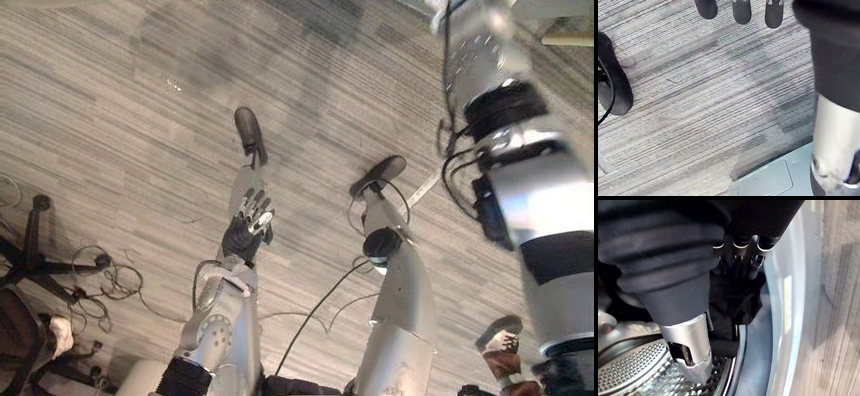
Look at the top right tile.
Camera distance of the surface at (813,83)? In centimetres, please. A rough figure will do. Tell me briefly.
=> The z-distance from the camera to the surface at (813,83) is 52 cm.
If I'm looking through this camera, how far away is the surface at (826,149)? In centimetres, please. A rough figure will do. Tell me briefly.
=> In this image, the depth of the surface at (826,149) is roughly 7 cm.
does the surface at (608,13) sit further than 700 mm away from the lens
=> No.
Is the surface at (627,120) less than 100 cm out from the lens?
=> Yes.
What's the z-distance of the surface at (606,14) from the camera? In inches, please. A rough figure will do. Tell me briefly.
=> The distance from the camera to the surface at (606,14) is 19 in.
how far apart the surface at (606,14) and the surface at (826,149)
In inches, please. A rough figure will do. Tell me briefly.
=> Measured point to point, the surface at (606,14) and the surface at (826,149) are 21 in apart.
